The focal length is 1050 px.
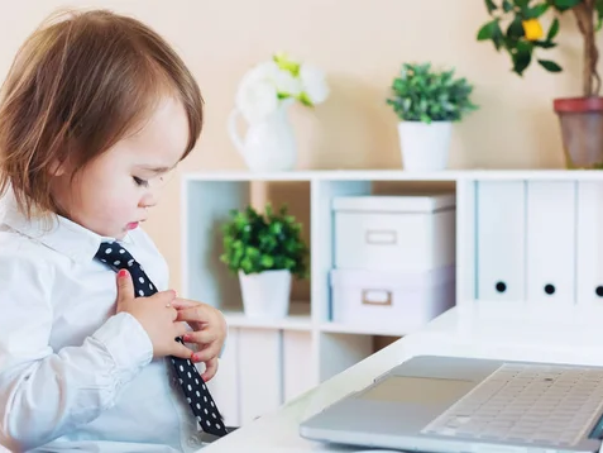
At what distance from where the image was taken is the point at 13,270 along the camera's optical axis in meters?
1.13

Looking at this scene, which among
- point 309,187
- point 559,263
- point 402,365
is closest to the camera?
point 402,365

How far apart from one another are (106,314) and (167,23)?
1.93m

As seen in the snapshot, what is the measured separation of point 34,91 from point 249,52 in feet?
5.84

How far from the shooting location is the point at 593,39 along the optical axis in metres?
2.43

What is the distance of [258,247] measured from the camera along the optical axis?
8.56ft

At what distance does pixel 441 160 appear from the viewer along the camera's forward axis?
2525 mm

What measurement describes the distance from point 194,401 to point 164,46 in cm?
43

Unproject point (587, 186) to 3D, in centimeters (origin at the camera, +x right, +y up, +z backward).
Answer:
(65, 9, -237)

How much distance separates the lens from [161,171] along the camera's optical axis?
120 centimetres

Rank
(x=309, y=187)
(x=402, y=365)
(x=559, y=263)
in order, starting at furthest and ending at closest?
(x=309, y=187) → (x=559, y=263) → (x=402, y=365)

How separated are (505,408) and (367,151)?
1.95m

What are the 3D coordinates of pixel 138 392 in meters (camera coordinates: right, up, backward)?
(-0.19, -0.20, -1.25)

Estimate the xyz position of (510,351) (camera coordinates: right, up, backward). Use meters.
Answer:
(0.25, -0.15, -1.26)

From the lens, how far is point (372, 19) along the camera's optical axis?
2762mm

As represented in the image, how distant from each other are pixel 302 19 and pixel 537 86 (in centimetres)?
66

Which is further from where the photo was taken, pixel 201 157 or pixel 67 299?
pixel 201 157

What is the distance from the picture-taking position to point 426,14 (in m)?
2.70

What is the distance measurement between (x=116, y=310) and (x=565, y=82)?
5.43 feet

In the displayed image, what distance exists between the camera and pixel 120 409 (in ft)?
4.05

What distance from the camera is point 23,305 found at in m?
1.12

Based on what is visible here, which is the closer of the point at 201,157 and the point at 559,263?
the point at 559,263
